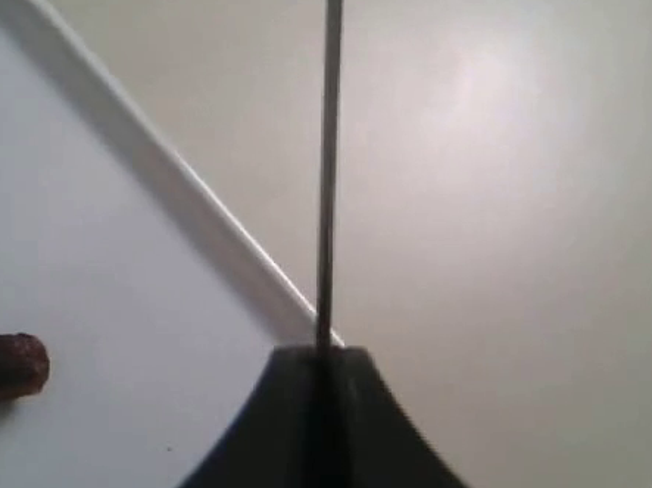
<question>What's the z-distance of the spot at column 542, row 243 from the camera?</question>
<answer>~0.414 m</answer>
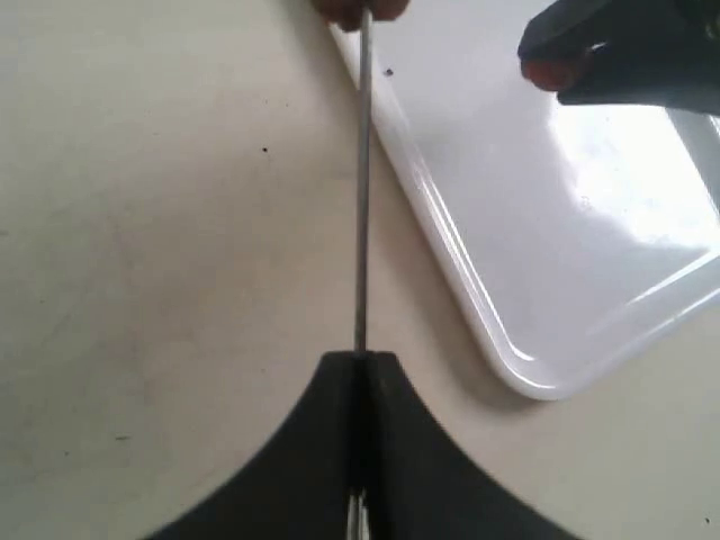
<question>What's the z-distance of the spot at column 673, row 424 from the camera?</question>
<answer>~0.266 m</answer>
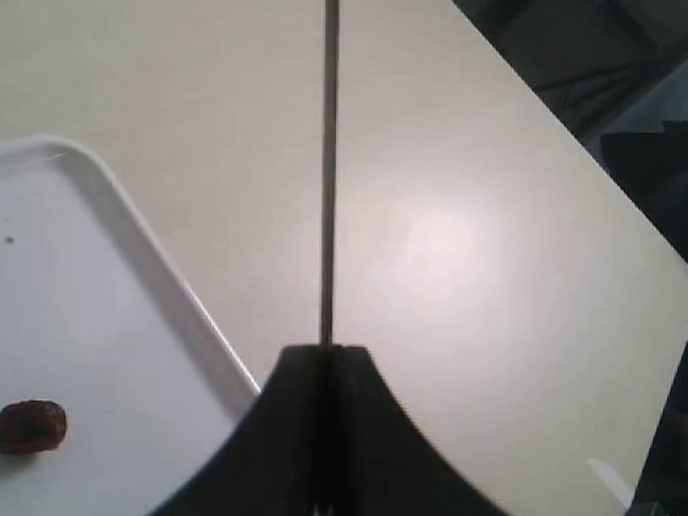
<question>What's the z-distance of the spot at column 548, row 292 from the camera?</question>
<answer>~0.591 m</answer>
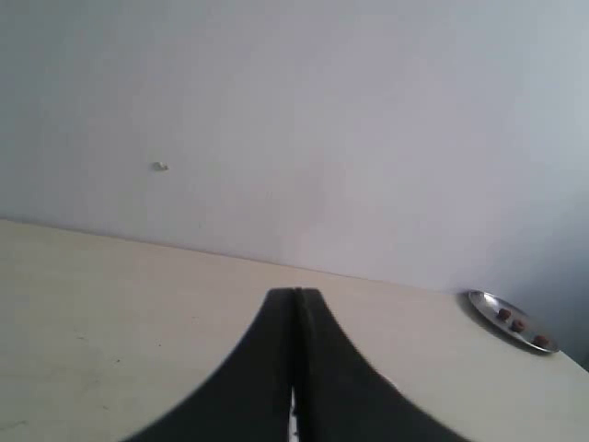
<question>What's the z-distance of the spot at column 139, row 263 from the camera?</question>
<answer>~0.647 m</answer>
